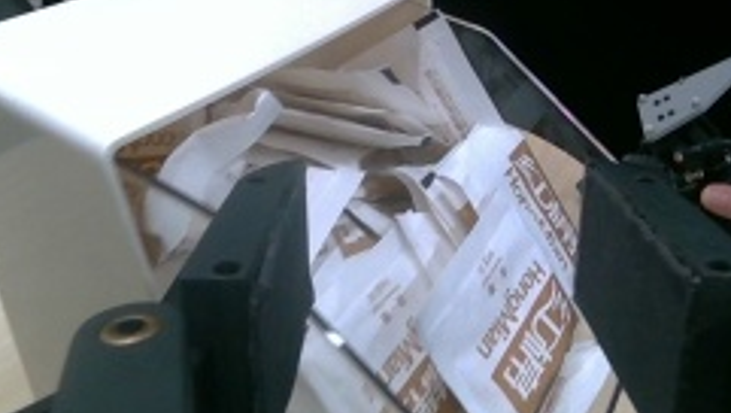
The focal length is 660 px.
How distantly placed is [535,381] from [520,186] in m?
0.063

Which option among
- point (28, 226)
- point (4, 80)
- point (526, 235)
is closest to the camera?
point (4, 80)

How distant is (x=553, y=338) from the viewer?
0.186 m

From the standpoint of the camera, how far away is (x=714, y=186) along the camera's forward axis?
0.433 m

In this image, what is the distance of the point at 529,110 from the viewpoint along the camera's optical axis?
0.225 metres

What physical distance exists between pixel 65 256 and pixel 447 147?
0.125m

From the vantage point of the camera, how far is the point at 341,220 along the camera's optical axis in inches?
6.87

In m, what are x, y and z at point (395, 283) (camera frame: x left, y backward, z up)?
(-0.008, -0.176, -0.020)

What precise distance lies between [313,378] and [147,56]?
8.7cm

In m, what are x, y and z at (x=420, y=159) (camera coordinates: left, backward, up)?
(-0.018, -0.221, 0.016)

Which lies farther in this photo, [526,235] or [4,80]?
[526,235]

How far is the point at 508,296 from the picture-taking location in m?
0.183

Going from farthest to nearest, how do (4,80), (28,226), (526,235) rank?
(526,235) → (28,226) → (4,80)

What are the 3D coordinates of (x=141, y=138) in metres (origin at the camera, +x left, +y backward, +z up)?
(0.050, -0.147, 0.015)

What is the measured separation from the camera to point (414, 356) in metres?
0.168

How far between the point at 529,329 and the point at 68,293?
124mm

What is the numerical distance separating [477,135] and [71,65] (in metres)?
0.124

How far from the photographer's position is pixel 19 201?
6.45 inches

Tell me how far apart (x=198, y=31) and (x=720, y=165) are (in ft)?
1.276

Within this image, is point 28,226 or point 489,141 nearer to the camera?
point 28,226

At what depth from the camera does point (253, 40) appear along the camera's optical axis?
17.6 cm

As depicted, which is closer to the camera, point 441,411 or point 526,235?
point 441,411

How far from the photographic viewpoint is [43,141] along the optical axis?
14.2 centimetres
